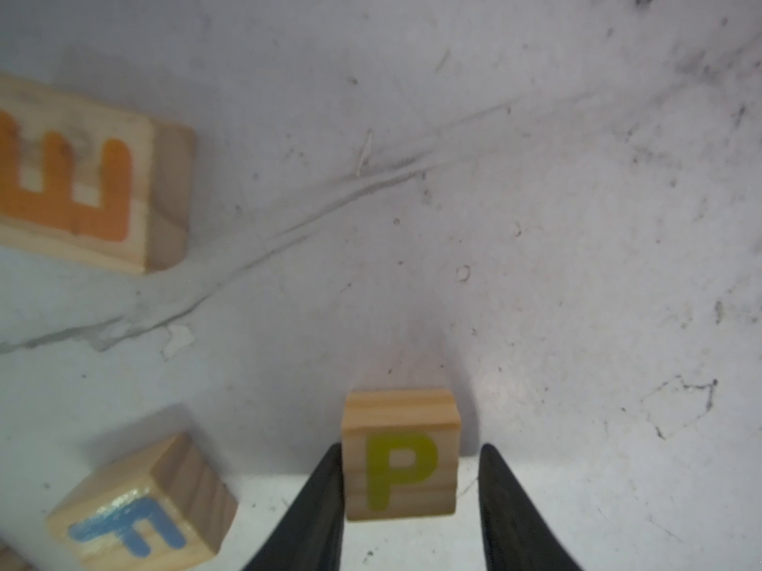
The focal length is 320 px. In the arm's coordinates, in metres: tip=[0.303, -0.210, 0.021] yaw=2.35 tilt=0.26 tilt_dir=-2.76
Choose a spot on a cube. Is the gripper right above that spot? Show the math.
Cube: pixel (399, 427)
Going straight down, the gripper lands at: (416, 463)
Offset right in the picture ≈ -0.004 m
Offset up in the picture ≈ 0.020 m
Picture right, in the arm's axes = (cos(yaw), sin(yaw)) = (cos(2.35), sin(2.35)) = (-0.703, 0.711)
Picture up, in the arm's axes = (-sin(yaw), cos(yaw)) = (-0.711, -0.703)
Move = offset right × picture right + offset up × picture up = -0.004 × (-0.703, 0.711) + 0.020 × (-0.711, -0.703) = (-0.011, -0.017) m
New position = tip + move = (0.303, -0.210) + (-0.011, -0.017) = (0.292, -0.227) m
Distance to move = √((-0.011)² + (-0.017)²) = 0.02025 m
Lined up (within 0.02 m)? 0.02025 ≥ 0.02, so no
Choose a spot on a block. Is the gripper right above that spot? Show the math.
Block: pixel (82, 167)
Going straight down, the gripper lands at: (416, 463)
Offset right in the picture ≈ -0.064 m
Offset up in the picture ≈ 0.077 m
Picture right, in the arm's axes = (cos(yaw), sin(yaw)) = (cos(2.35), sin(2.35)) = (-0.703, 0.711)
Picture up, in the arm's axes = (-sin(yaw), cos(yaw)) = (-0.711, -0.703)
Move = offset right × picture right + offset up × picture up = -0.064 × (-0.703, 0.711) + 0.077 × (-0.711, -0.703) = (-0.010, -0.100) m
New position = tip + move = (0.303, -0.210) + (-0.010, -0.100) = (0.293, -0.310) m
Distance to move = √((-0.010)² + (-0.100)²) = 0.100 m
Lined up (within 0.02 m)? 0.100 ≥ 0.02, so no
